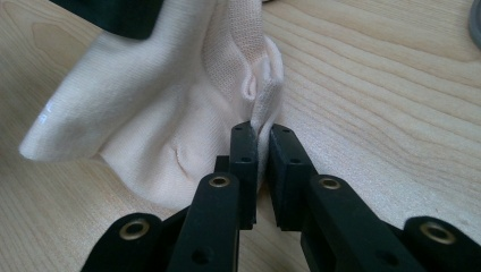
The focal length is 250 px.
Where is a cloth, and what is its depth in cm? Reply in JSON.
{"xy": [148, 104], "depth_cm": 8.4}
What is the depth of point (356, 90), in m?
0.12
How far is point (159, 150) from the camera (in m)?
0.10
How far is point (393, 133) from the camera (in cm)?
11.1
